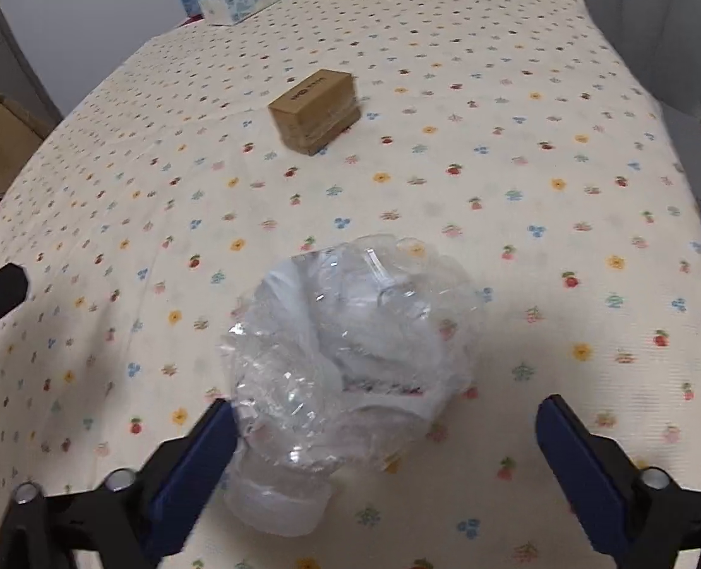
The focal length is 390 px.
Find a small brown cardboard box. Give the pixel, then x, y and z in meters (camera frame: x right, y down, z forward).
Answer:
[314,109], at (-0.021, -0.096, 0.198)

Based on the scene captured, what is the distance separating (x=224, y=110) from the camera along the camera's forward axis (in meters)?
0.28

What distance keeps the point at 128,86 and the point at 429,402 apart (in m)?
0.53

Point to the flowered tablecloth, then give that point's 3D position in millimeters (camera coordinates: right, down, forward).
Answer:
(576, 235), at (100, -22, 152)

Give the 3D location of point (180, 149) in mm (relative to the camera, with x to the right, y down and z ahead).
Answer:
(-129, -101, 259)

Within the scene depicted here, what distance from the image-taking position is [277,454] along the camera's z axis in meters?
0.11

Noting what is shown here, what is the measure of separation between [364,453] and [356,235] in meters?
0.10

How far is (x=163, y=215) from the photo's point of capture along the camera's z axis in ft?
0.72

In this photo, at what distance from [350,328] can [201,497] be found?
69 millimetres

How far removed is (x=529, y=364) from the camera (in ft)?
0.42

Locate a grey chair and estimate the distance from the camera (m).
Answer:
(665, 46), 0.536 m

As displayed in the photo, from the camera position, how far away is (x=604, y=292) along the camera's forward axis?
5.31 inches

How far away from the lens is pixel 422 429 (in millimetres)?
115

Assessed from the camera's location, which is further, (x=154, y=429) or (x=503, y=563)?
(x=154, y=429)

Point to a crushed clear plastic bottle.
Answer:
[355,350]

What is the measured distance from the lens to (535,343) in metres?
0.13

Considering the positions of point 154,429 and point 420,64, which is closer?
point 154,429

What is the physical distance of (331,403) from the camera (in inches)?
4.31

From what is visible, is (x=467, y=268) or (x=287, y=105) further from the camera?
(x=287, y=105)

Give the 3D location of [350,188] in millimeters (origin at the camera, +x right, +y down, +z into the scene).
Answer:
(-1, -49, 195)

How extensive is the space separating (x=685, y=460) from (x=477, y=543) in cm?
8.4
